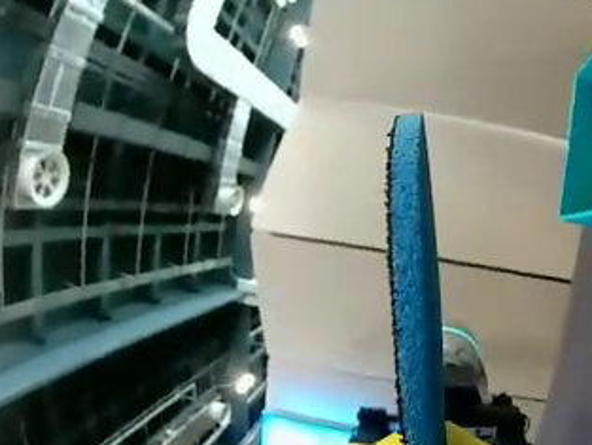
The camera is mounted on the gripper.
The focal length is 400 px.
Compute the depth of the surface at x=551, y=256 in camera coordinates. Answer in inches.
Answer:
Approx. 55.5 inches
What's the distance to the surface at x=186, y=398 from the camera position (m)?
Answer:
Approx. 5.788 meters
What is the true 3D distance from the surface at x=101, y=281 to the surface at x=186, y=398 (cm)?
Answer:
Approx. 238.9 centimeters
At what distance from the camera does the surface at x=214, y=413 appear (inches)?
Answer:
Approx. 237.2 inches
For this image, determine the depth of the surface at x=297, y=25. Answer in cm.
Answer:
Approx. 586.5 centimeters
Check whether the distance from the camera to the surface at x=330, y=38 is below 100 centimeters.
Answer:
No
